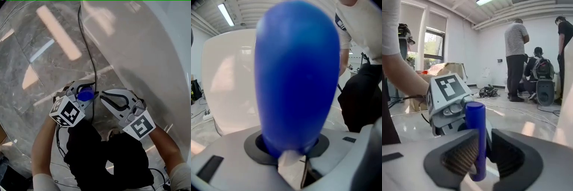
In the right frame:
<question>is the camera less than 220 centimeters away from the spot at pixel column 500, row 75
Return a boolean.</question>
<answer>False</answer>
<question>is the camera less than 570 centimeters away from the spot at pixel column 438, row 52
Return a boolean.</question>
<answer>True</answer>
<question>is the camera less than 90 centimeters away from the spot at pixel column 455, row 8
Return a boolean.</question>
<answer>False</answer>
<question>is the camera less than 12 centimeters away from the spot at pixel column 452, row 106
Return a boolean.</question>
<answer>False</answer>
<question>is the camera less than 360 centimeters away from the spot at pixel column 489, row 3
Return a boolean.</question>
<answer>True</answer>
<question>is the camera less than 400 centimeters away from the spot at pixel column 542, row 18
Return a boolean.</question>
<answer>True</answer>
